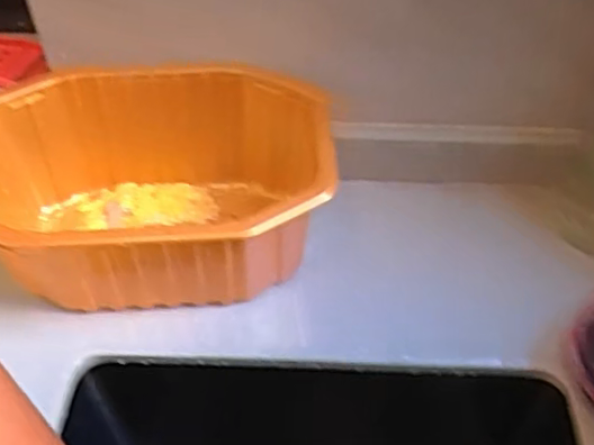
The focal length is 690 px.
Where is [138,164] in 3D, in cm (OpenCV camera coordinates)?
(-13.3, -4.9, 58.4)

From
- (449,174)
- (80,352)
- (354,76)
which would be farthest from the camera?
(449,174)

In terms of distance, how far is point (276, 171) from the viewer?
578 mm

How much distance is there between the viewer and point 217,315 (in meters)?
0.515

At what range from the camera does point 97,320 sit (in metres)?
0.511

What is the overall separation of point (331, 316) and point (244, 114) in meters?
0.172

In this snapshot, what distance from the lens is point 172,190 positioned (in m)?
0.590

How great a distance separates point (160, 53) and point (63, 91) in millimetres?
80

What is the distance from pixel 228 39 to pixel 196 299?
20.0 centimetres

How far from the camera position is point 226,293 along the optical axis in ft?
1.684

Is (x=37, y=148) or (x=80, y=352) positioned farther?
(x=37, y=148)

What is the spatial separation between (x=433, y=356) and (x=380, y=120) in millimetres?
201

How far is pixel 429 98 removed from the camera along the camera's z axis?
1.828ft

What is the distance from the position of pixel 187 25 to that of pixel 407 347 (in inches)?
11.44

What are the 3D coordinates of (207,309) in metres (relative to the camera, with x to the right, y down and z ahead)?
(-0.067, 0.065, 0.517)

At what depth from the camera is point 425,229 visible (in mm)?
585

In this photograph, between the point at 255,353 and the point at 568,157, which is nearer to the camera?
the point at 255,353

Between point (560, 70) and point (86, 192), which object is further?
point (86, 192)

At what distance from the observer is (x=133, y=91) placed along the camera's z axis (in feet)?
1.759

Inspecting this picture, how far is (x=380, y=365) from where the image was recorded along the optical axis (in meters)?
0.490

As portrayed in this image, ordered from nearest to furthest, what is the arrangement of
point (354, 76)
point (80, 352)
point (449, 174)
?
point (80, 352) < point (354, 76) < point (449, 174)

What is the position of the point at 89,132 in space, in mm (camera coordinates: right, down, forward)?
(-168, -73, 561)

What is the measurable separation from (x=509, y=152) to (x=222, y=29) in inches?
10.08
